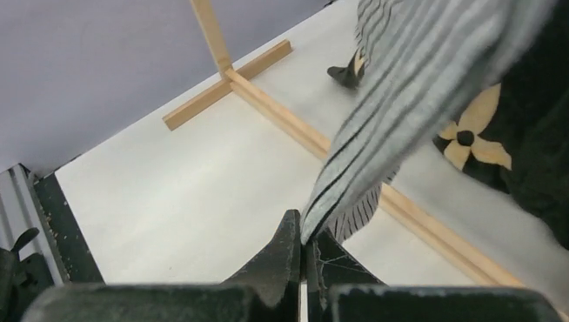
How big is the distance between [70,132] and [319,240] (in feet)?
2.346

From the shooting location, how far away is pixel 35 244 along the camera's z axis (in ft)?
1.814

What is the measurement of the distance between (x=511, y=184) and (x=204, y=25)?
47.9 cm

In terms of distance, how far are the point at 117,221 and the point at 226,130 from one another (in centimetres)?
21.4

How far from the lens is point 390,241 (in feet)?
1.481

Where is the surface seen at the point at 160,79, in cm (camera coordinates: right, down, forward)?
(-23.6, -15.5, 74.1)

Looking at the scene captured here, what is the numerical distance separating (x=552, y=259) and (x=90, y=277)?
57.1cm

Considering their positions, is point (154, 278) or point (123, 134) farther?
point (123, 134)

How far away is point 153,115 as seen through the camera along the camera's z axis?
68.3 centimetres

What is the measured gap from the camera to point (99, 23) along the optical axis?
62.6cm

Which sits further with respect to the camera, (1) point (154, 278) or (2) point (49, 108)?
(2) point (49, 108)

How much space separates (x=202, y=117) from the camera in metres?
0.654

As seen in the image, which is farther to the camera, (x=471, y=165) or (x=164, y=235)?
(x=164, y=235)

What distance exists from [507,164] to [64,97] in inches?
26.84

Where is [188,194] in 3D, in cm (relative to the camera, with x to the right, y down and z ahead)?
(-13.9, 5.0, 55.9)

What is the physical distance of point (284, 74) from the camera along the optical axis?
2.246ft

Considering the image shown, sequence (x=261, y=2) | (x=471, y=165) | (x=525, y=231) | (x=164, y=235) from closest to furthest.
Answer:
(x=525, y=231) → (x=471, y=165) → (x=164, y=235) → (x=261, y=2)

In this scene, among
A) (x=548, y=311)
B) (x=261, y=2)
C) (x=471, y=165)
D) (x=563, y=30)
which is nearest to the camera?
(x=548, y=311)

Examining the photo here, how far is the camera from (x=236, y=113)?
0.645 metres

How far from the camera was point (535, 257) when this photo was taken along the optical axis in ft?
1.319

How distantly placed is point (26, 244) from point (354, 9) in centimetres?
69.1

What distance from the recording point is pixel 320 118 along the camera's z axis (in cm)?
60.1

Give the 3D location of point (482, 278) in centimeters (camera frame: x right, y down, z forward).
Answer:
(21.3, 12.6, 38.6)
